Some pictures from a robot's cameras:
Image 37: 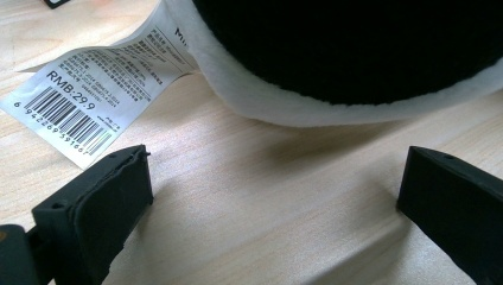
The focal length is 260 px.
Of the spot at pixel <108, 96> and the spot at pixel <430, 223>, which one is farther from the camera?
spot at pixel <108, 96>

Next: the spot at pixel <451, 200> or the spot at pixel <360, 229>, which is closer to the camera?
spot at pixel <451, 200>

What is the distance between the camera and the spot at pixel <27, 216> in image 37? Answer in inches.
3.7

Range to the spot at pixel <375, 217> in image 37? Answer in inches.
3.7

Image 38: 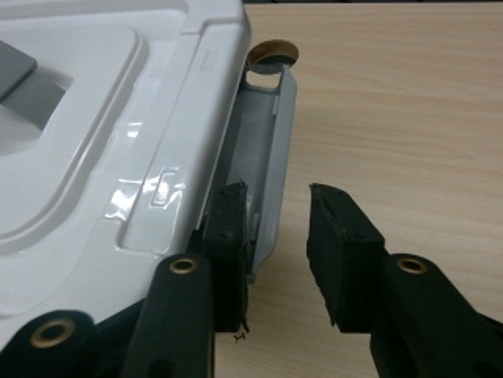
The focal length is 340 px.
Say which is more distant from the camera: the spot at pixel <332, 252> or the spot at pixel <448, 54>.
spot at pixel <448, 54>

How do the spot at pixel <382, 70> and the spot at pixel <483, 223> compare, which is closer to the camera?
spot at pixel <483, 223>

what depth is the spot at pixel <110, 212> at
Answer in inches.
3.9

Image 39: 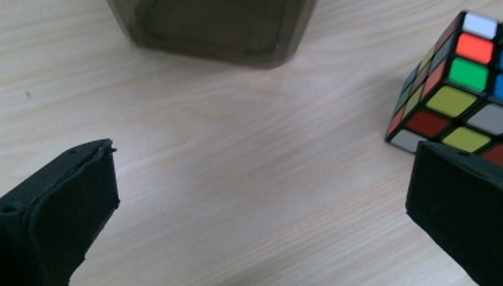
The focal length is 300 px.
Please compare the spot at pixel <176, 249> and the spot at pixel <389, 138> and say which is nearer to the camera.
spot at pixel <176, 249>

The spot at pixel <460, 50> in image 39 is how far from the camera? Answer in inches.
5.7

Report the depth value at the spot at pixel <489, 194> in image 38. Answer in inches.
8.3

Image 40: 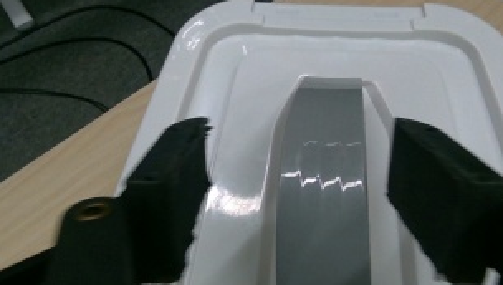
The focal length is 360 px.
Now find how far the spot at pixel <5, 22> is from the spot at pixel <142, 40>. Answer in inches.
23.2

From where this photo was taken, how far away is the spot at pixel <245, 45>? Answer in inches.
7.6

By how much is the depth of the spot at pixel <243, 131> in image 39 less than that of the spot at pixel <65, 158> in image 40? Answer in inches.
5.4

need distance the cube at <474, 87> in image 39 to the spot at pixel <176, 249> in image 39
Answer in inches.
6.1

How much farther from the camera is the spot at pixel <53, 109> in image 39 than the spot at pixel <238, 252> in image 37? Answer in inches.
3.5

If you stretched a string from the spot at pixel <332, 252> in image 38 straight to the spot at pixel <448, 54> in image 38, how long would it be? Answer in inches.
10.7

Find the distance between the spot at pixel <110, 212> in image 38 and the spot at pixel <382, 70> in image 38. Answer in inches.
10.2

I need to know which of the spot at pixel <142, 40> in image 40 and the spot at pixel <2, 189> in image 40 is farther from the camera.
spot at pixel <142, 40> in image 40

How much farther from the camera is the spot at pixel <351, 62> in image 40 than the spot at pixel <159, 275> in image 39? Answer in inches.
1.7

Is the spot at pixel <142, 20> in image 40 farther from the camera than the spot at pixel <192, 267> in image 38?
Yes

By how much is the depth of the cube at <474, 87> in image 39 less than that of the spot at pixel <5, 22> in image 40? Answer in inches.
51.2

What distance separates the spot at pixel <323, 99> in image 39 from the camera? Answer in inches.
7.7

